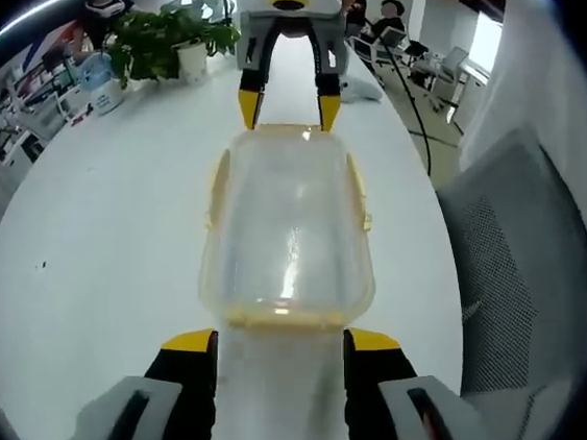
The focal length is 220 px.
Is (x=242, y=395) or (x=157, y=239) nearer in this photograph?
(x=242, y=395)

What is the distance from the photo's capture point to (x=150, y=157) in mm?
292

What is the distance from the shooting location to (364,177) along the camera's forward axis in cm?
27.5

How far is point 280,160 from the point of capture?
237mm

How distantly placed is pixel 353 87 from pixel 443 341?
452 millimetres

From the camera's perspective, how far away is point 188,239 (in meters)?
0.215

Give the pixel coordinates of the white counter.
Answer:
(96, 216)

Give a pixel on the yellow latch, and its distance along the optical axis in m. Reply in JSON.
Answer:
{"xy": [282, 316], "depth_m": 0.170}

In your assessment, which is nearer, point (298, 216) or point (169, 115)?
point (298, 216)

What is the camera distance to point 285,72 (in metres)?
0.497

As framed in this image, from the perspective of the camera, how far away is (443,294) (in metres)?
0.187

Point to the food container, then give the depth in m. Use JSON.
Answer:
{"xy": [286, 226], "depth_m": 0.213}

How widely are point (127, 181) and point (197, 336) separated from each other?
294 millimetres

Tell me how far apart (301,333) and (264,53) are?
0.252 meters

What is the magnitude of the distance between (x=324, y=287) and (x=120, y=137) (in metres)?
0.490

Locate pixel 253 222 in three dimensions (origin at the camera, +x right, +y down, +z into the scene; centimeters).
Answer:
(-3.9, 0.2, 21.6)

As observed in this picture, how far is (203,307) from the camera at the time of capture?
17.7cm

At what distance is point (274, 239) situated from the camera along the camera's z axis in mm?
206

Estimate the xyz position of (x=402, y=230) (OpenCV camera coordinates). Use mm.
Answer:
(125, 12, 231)

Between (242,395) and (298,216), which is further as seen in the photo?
(298,216)
